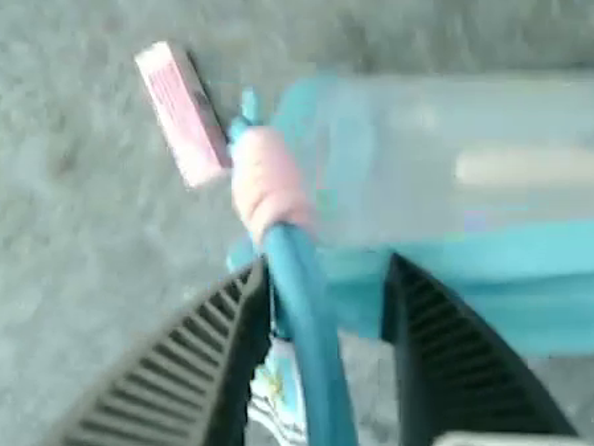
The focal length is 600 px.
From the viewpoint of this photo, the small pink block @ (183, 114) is two hundred twenty millimetres away.
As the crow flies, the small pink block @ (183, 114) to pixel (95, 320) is ninety-two millimetres.
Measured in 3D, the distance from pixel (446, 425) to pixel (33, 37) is two hundred twenty-six millimetres.
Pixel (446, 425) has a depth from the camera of eighty-four millimetres.
